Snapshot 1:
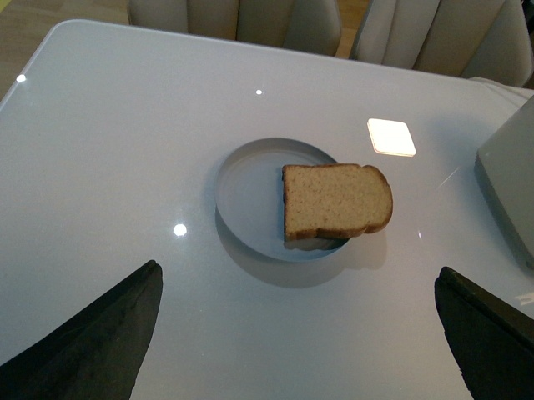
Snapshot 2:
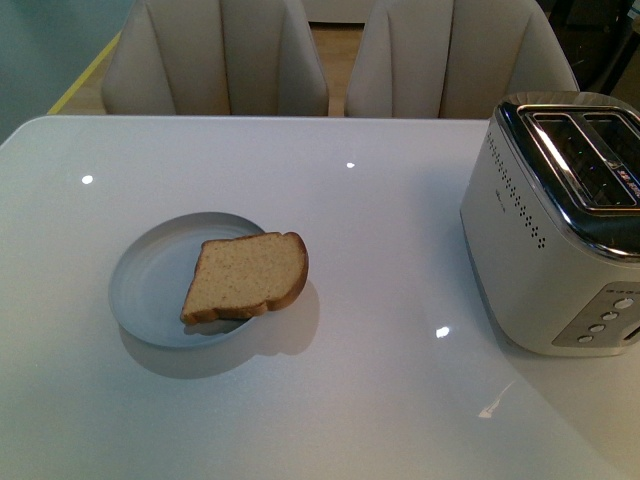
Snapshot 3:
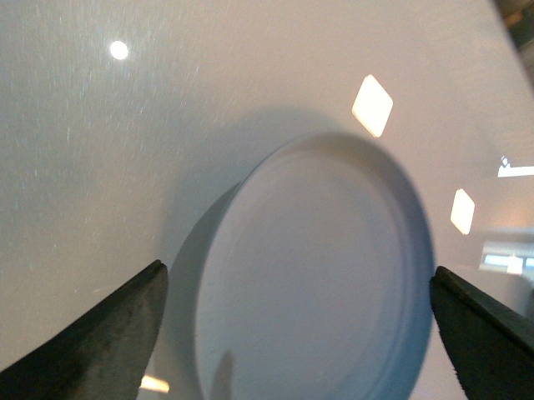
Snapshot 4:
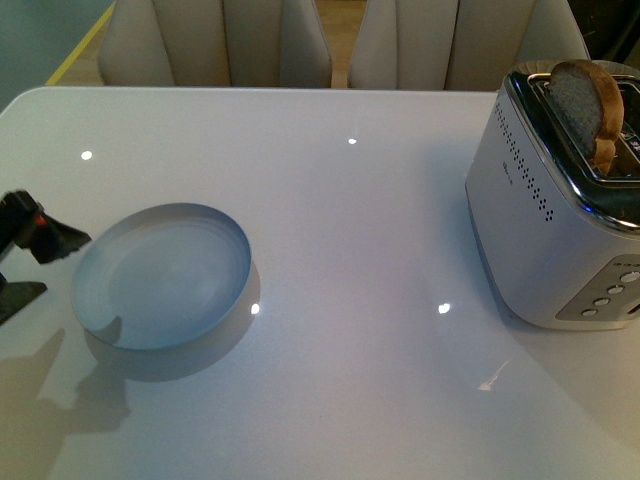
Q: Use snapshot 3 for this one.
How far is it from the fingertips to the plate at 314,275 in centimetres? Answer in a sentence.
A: Distance from the claw tips to the plate at 314,275 is estimated at 11.1 centimeters.
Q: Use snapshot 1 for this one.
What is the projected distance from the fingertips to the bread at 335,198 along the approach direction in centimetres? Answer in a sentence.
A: The bread at 335,198 lies ahead of the gripper tips, along the gripper axis, by 30.8 centimeters.
